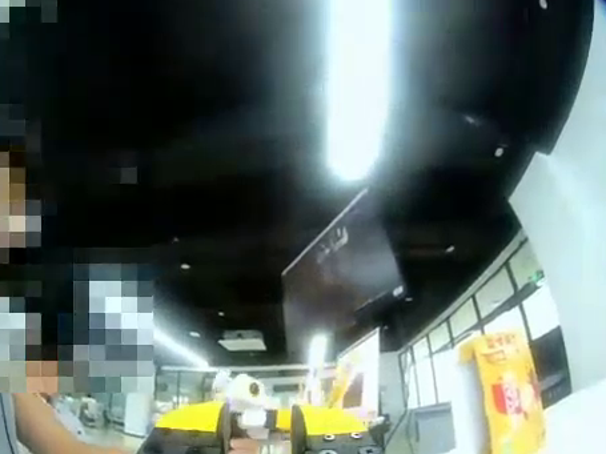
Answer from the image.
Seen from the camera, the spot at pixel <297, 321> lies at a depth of 99 cm.
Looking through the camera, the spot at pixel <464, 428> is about 31 cm away.
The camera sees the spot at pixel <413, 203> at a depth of 264 cm.
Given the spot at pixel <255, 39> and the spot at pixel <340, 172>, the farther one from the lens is the spot at pixel <340, 172>.
